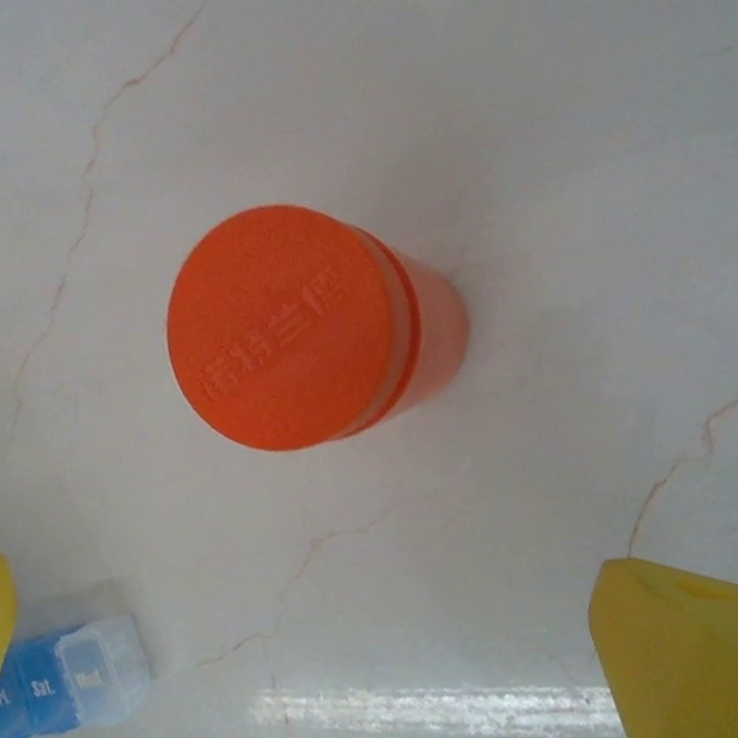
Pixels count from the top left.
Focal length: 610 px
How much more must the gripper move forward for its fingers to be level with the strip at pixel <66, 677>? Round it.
11 cm

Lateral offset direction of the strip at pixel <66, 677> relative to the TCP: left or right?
Left

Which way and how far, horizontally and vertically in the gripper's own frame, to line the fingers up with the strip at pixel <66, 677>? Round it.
Left 10 cm, down 17 cm

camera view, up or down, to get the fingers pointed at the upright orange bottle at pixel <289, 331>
Up

